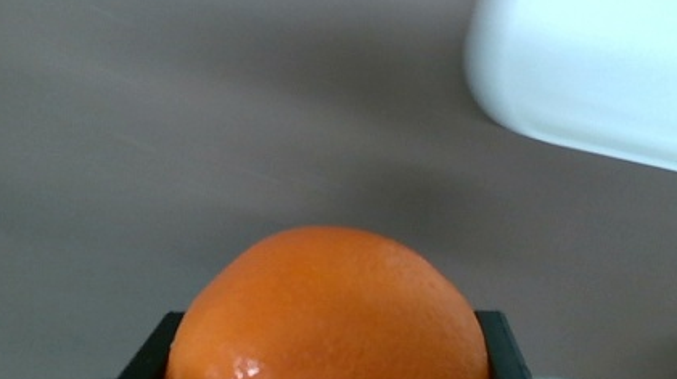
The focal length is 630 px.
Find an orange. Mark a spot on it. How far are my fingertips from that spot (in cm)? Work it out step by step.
Where the fingertips would meet: pixel (334, 337), depth ≈ 16.4 cm
Orange: pixel (327, 358), depth ≈ 12.2 cm
Forward = object depth − fingertip depth = 12.2 − 16.4 = -4.2 cm
Right of the fingertips ≈ 0.1 cm
Down from the fingertips ≈ -1.2 cm
Straight-line distance = √(forward² + right² + down²) = √((-4.2)² + 0.1² + (-1.2)²) = 4.4 cm
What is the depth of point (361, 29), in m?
0.258
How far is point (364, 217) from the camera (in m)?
0.282
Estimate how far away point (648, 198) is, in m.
0.281
